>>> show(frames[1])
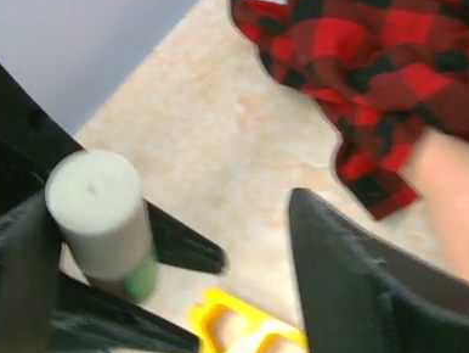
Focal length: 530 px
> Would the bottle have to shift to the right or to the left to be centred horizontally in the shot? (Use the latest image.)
Right.
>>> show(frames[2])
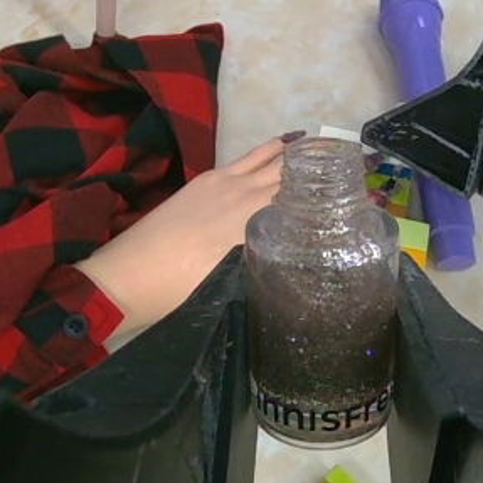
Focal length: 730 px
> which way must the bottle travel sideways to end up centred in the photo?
Left.
